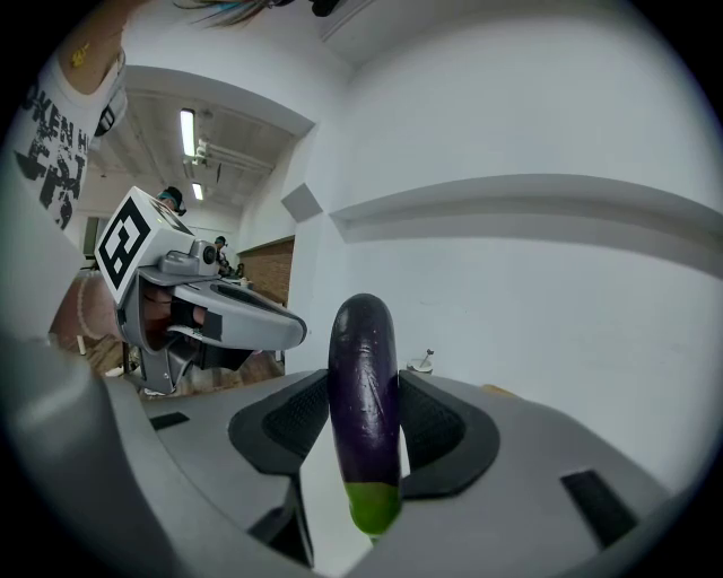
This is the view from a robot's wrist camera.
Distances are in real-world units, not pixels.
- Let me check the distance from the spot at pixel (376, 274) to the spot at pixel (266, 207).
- 278.7cm
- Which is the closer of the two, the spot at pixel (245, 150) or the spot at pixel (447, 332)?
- the spot at pixel (447, 332)
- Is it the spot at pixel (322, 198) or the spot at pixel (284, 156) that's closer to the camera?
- the spot at pixel (322, 198)
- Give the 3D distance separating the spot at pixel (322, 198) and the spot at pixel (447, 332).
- 104.8cm
